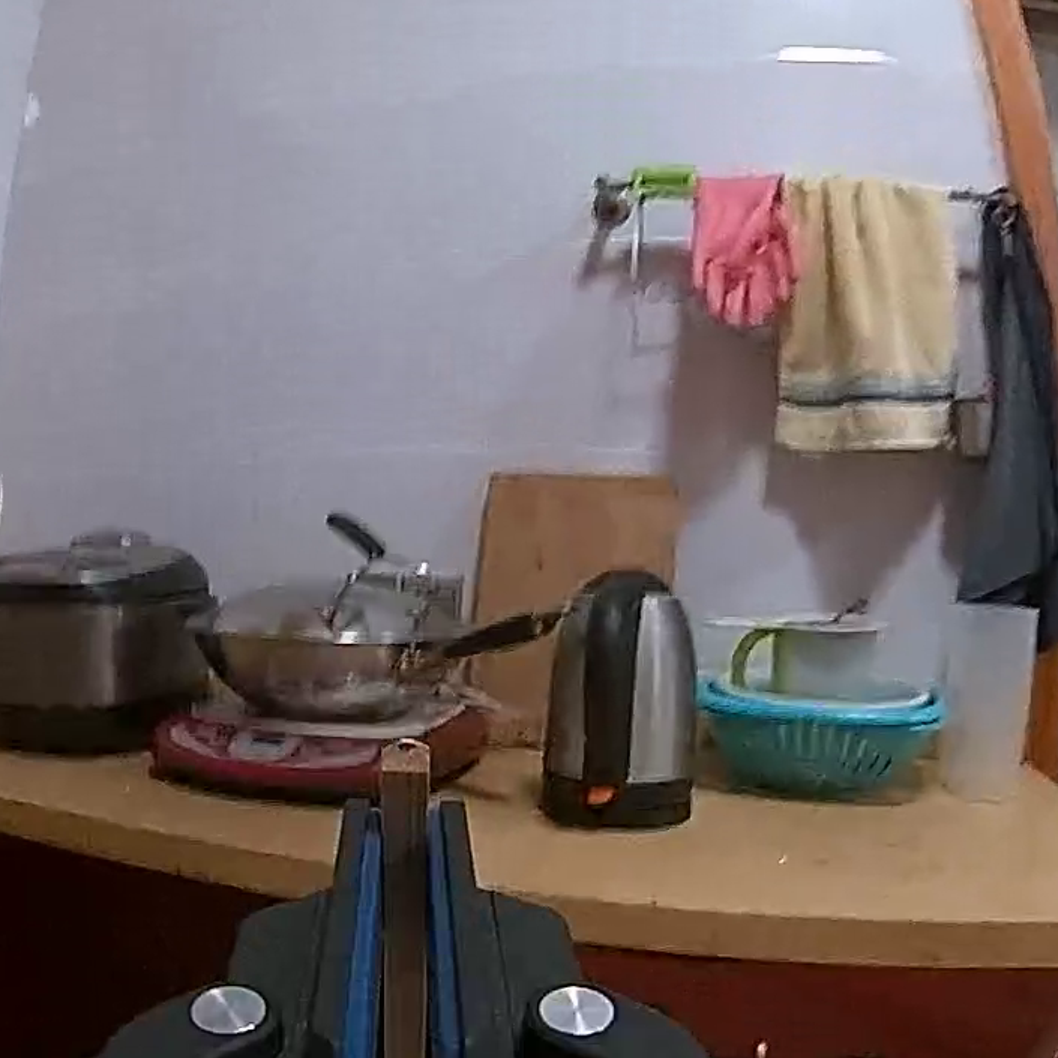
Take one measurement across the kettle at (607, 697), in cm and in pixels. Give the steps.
Real size ≈ 13.8 cm
Opposite edges: (549, 695), (695, 702)
Apparent size = sqrt((695 - 549)^2 + (702 - 695)^2) = 146 px
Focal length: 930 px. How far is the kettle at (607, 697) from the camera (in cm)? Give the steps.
Distance from the camera = focal length * real size / apparent size = 930 * 13.8 / 146 = 87.9 cm
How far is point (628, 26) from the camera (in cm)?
116.8
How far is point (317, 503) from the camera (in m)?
1.360
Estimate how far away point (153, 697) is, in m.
1.055
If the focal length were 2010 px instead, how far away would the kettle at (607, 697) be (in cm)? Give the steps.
Distance from the camera = focal length * real size / apparent size = 2010 * 13.8 / 146 = 190.0 cm
